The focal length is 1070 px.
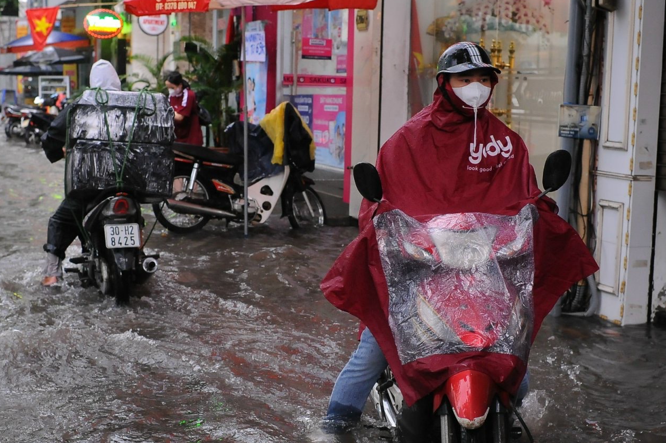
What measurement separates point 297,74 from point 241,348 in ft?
32.5

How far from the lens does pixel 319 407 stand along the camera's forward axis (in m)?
5.64

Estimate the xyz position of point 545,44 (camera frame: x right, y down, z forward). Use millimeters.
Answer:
(1885, -1571, 9587)

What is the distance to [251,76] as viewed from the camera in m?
17.7

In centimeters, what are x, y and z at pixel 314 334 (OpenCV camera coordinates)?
(-13, 78, 733)

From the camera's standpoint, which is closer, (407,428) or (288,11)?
(407,428)

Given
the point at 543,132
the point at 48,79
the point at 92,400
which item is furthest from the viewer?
the point at 48,79

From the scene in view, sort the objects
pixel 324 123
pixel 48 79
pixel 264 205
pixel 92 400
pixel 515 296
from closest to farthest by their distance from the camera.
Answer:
1. pixel 515 296
2. pixel 92 400
3. pixel 264 205
4. pixel 324 123
5. pixel 48 79

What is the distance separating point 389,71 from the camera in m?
12.1

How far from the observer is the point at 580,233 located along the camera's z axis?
8.07 meters

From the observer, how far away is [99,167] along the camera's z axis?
25.9 feet

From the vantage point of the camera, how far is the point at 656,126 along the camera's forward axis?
297 inches

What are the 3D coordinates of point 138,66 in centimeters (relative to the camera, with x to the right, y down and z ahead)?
(-504, -400, 2762)

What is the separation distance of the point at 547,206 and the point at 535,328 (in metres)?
0.50

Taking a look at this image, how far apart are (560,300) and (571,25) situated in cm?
201

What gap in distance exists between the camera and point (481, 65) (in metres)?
4.20

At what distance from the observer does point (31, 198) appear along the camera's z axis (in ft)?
49.2

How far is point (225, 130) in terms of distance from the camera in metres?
12.5

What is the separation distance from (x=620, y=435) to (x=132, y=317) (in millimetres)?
3741

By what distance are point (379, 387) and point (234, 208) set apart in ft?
24.3

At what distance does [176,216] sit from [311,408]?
6773 millimetres

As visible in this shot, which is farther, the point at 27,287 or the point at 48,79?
the point at 48,79

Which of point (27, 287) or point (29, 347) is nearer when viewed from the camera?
point (29, 347)
